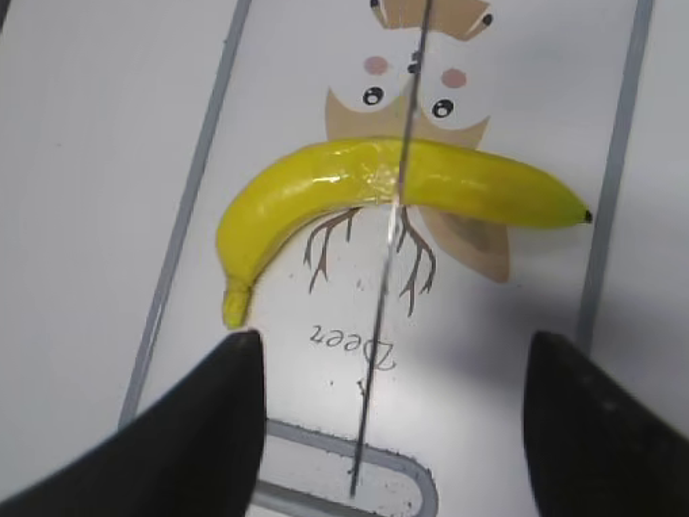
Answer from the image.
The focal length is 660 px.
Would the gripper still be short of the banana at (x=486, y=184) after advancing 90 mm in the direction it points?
yes
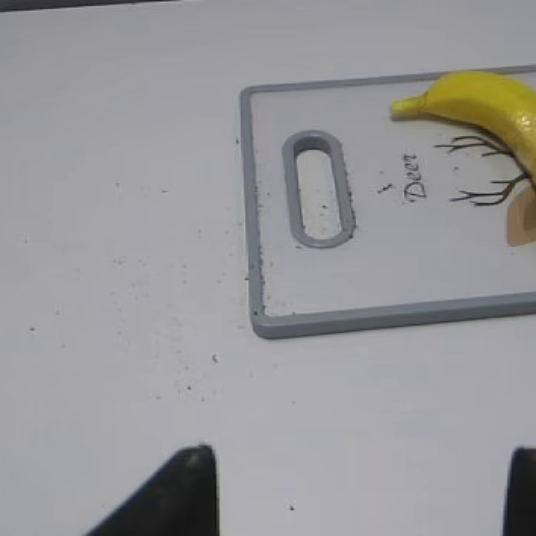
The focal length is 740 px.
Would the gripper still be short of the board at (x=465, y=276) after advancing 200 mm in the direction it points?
yes
